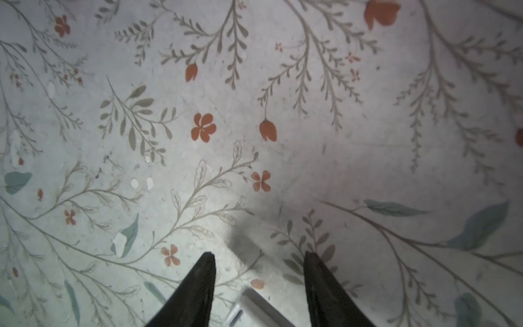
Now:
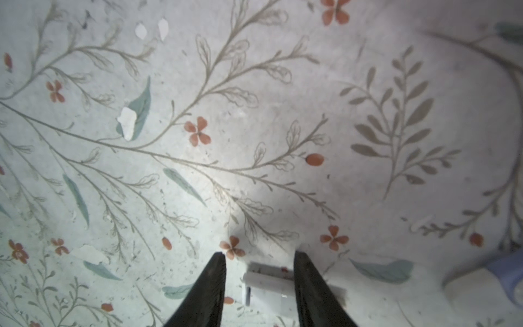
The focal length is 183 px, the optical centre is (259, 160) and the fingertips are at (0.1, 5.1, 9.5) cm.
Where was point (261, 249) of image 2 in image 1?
out of view
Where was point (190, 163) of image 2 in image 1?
[164, 279]
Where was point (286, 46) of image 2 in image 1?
[231, 202]
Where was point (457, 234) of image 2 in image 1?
out of view
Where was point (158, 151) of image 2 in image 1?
[140, 267]
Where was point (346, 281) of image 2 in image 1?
out of view
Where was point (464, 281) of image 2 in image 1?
out of view
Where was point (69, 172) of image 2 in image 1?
[70, 279]
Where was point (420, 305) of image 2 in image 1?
out of view
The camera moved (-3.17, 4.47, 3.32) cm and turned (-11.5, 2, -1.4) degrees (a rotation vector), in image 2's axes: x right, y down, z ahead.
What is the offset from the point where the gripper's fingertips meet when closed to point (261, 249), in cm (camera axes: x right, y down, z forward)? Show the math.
In image 1: out of view, so can't triangulate
Estimated depth: about 10.0 cm
Right of the camera: about 0.1 cm
Down from the camera: about 4.5 cm
Offset = (right, down, depth) - fingertips = (0.1, 4.5, 10.0) - (0.1, 5.1, 9.5) = (0.0, -0.6, 0.5) cm
Between the fingers? maybe
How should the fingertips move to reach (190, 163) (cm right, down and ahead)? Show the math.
In image 1: (164, 279)
Lens distortion: small, but non-square pixels can throw off triangulation
Estimated depth: about 9.7 cm
Right of the camera = (x - centre x) * depth / focal length = (190 - 259) * 9.7 / 183 = -3.7 cm
Down from the camera = (y - centre y) * depth / focal length = (163 - 160) * 9.7 / 183 = 0.2 cm
Offset = (right, down, depth) - fingertips = (-3.7, 0.2, 9.7) - (0.1, 5.1, 9.5) = (-3.8, -4.9, 0.2) cm
Between the fingers? no
